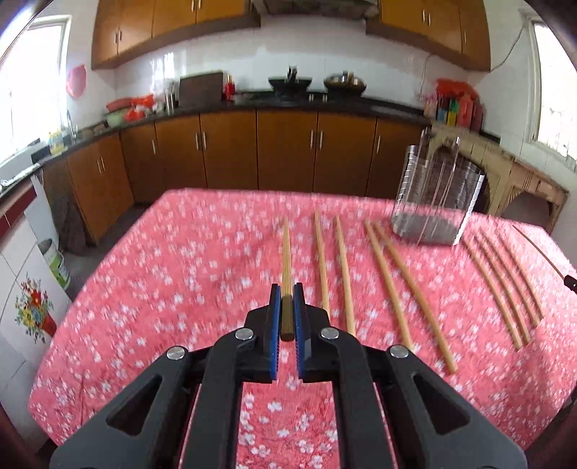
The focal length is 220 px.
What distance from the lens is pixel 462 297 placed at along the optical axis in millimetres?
219

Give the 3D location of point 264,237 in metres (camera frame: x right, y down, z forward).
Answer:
(-0.033, 0.004, 0.317)

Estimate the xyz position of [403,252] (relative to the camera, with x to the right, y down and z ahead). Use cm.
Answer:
(16.9, 2.7, 29.4)

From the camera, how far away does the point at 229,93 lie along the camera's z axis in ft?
4.981

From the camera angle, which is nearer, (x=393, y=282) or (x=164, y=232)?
(x=393, y=282)

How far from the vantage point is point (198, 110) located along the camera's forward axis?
1.197m

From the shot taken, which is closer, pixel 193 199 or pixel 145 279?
pixel 145 279

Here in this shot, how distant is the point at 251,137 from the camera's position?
1308mm

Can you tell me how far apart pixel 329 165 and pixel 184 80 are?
1.491m

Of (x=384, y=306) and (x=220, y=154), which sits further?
(x=220, y=154)

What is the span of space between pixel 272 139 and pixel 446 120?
153.5 centimetres

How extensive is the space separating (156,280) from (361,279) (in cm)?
25.2

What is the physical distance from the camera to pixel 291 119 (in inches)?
48.24

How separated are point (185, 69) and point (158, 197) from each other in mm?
1203

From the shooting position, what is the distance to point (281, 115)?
3.995 feet

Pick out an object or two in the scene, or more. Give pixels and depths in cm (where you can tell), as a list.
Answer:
- worktop (180, 253): 28.0 cm
- ridged pale bamboo chopstick (286, 253)
- slatted steel chopstick holder (434, 201): 28.0 cm

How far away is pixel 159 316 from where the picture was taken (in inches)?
7.78

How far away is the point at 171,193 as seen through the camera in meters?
0.419
